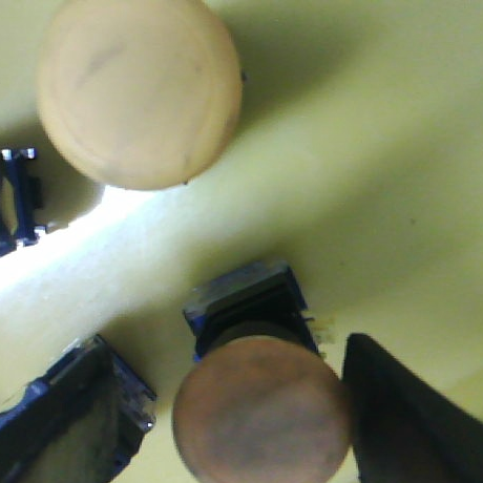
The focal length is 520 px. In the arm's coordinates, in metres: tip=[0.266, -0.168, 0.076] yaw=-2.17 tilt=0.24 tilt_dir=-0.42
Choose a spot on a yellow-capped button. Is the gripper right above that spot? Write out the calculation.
Yellow-capped button: pixel (259, 415)
Spot straight below the gripper: (237, 381)
Error right in the picture ≈ 0.004 m
Error up in the picture ≈ -0.001 m
Picture right, in the arm's axes = (cos(yaw), sin(yaw)) = (cos(-2.17), sin(-2.17)) = (-0.564, -0.826)
Picture up, in the arm's axes = (-sin(yaw), cos(yaw)) = (0.826, -0.564)
Move = error right × picture right + error up × picture up = 0.004 × (-0.564, -0.826) + (-0.001) × (0.826, -0.564) = (-0.003, -0.003) m
New position = tip + move = (0.266, -0.168) + (-0.003, -0.003) = (0.263, -0.171) m
Distance to move = √((-0.003)² + (-0.003)²) = 0.004 m
Lined up (within 0.02 m)? 0.004 < 0.02, so yes
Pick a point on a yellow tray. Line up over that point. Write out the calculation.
Yellow tray: pixel (438, 158)
Spot straight below the gripper: (237, 381)
Error right in the picture ≈ 0.064 m
Error up in the picture ≈ 0.050 m
Picture right, in the arm's axes = (cos(yaw), sin(yaw)) = (cos(-2.17), sin(-2.17)) = (-0.564, -0.826)
Picture up, in the arm's axes = (-sin(yaw), cos(yaw)) = (0.826, -0.564)
Move = error right × picture right + error up × picture up = 0.064 × (-0.564, -0.826) + 0.050 × (0.826, -0.564) = (0.005, -0.081) m
New position = tip + move = (0.266, -0.168) + (0.005, -0.081) = (0.271, -0.249) m
Distance to move = √(0.005² + (-0.081)²) = 0.081 m
Lined up before moving (within 0.02 m)? 0.081 ≥ 0.02, so no
